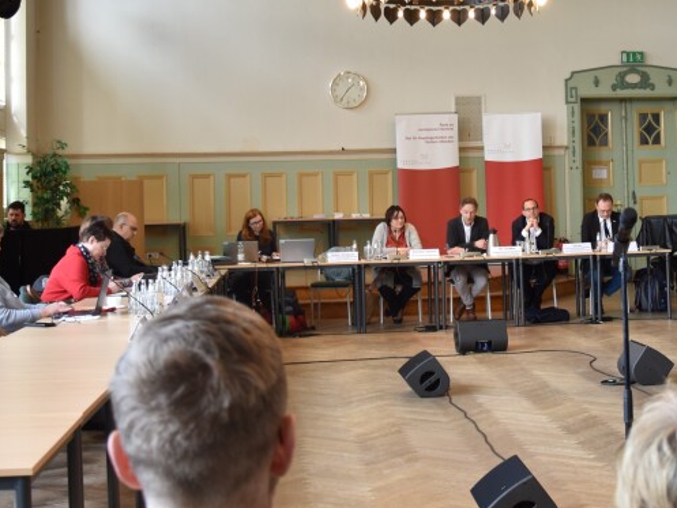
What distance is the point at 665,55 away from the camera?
12.7m

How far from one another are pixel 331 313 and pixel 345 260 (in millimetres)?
2269

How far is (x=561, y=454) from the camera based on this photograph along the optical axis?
17.1 ft

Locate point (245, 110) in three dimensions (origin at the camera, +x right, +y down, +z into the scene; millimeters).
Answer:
(-1052, -1665, 12683)

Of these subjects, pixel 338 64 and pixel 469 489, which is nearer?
pixel 469 489

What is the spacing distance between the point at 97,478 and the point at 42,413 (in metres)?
2.13

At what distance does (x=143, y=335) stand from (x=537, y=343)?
7601 millimetres

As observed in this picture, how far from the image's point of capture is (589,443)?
5.38m

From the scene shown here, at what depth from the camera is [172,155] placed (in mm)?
12657

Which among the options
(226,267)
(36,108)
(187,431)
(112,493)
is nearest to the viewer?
(187,431)

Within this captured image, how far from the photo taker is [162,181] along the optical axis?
41.5 feet

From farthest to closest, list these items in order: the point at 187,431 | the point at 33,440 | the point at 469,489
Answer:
the point at 469,489
the point at 33,440
the point at 187,431

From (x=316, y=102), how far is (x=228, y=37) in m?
1.26

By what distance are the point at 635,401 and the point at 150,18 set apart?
8252 mm

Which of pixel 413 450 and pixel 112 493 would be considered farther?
pixel 413 450

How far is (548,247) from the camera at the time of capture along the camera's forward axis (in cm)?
1027

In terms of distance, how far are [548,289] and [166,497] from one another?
11.2 metres

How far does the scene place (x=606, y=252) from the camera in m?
9.71

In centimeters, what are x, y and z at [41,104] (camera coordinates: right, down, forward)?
(-327, -169, 1259)

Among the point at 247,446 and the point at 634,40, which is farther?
the point at 634,40

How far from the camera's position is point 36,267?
10.6m

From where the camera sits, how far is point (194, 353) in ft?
4.31

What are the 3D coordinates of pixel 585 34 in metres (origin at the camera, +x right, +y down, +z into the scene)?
(2.97, -2.67, 12.62)
